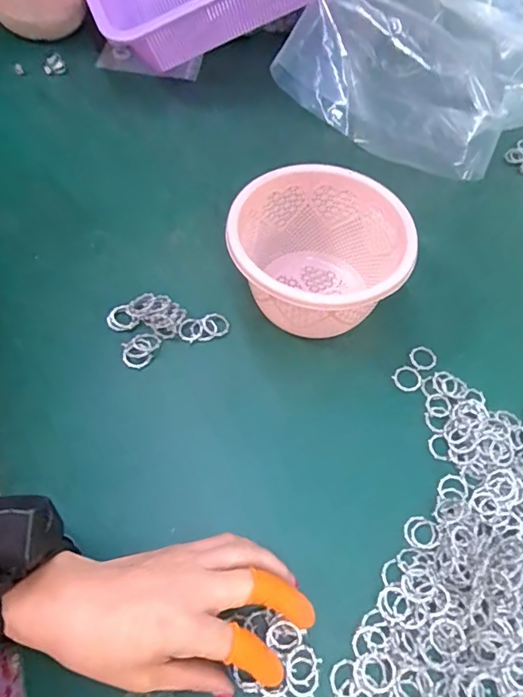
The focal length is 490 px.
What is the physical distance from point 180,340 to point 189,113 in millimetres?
332

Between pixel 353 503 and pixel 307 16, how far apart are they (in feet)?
1.73

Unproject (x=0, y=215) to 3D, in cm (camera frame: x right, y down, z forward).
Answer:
(-25.9, -12.8, 53.1)

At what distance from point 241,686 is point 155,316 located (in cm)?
29.1

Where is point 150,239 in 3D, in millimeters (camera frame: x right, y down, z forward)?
(-108, -104, 511)

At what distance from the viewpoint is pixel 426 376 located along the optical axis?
16.54 inches

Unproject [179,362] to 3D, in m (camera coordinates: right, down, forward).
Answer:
(-0.070, 0.015, 0.428)

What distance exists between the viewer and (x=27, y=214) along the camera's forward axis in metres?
0.54

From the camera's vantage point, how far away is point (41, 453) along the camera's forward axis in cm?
39.1

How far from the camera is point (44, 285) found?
18.82 inches

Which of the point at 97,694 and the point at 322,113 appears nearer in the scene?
the point at 97,694

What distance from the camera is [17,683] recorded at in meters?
0.34

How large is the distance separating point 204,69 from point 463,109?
31.5cm

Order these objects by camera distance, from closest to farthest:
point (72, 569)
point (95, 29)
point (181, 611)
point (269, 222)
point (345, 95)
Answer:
point (181, 611) < point (72, 569) < point (269, 222) < point (345, 95) < point (95, 29)

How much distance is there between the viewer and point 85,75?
0.64 metres

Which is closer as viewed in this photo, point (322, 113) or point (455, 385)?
point (455, 385)

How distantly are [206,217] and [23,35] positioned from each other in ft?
1.22

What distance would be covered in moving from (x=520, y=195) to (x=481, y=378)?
0.26 meters

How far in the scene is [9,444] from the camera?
39.5 cm

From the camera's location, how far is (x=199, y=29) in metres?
0.58

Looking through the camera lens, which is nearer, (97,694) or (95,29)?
(97,694)

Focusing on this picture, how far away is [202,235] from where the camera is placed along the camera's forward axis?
510mm

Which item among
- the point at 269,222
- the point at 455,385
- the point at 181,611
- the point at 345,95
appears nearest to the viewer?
the point at 181,611
